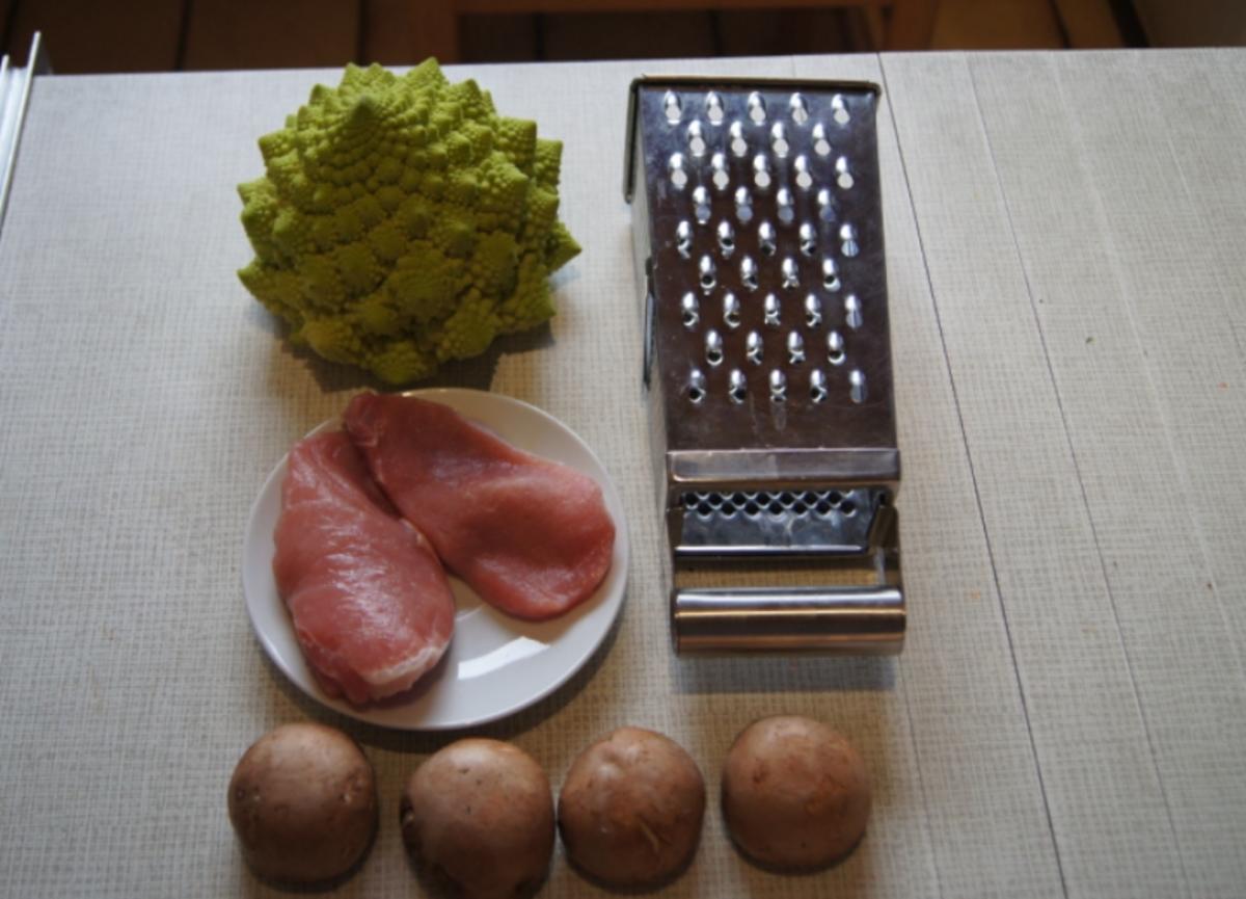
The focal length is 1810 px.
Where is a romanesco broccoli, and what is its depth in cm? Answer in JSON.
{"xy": [405, 222], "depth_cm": 75.5}
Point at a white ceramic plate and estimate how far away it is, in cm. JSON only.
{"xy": [481, 631], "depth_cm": 74.9}
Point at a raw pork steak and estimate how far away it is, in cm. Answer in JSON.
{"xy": [487, 505], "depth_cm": 75.8}
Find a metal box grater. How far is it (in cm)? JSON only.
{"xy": [768, 362], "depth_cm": 74.8}
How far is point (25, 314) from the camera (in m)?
0.830
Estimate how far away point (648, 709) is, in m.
0.752
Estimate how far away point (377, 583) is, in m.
0.735
